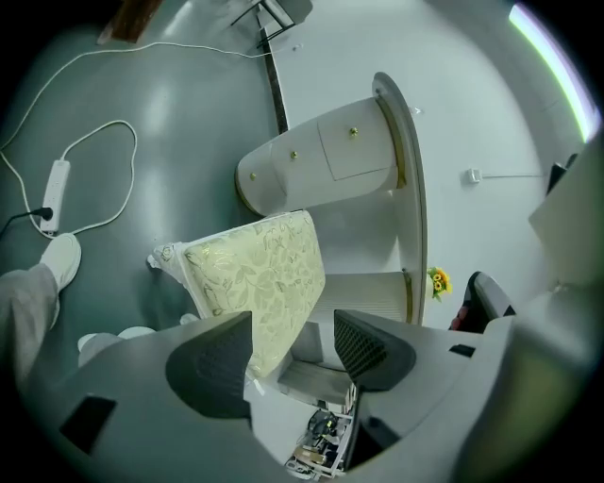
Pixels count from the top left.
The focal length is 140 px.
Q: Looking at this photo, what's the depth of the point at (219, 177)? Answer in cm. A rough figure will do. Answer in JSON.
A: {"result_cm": 58}
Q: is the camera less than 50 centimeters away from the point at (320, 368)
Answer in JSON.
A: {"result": false}
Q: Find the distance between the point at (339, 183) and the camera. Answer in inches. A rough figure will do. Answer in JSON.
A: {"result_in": 20}
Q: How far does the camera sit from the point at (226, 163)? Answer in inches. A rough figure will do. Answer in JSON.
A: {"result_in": 24}
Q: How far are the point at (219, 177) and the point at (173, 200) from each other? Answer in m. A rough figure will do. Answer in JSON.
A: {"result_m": 0.24}
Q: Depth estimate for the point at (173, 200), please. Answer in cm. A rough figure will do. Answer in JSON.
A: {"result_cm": 42}
